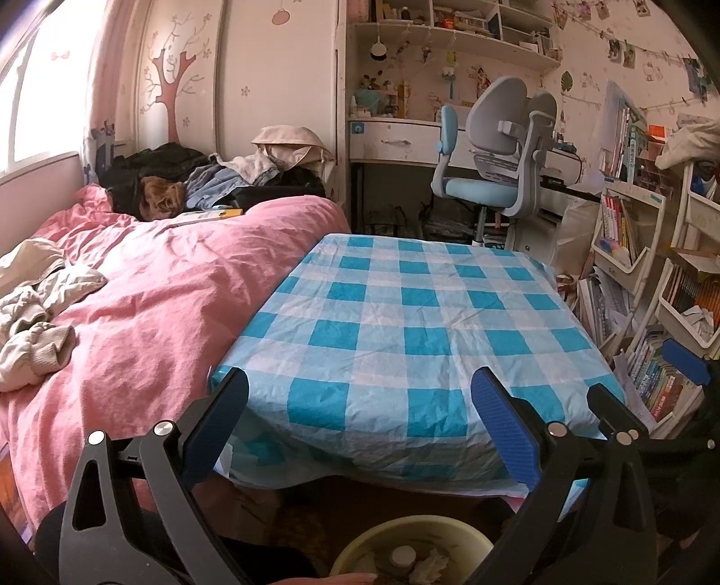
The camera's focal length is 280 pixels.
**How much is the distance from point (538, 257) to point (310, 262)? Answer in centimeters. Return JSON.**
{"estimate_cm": 101.2}

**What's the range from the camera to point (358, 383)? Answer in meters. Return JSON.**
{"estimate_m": 0.264}

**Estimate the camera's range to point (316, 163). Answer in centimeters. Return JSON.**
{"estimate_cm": 105.0}

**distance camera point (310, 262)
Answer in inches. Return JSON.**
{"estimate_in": 20.4}

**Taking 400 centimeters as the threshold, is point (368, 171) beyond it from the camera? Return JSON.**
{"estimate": false}

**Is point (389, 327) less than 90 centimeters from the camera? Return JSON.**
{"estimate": true}

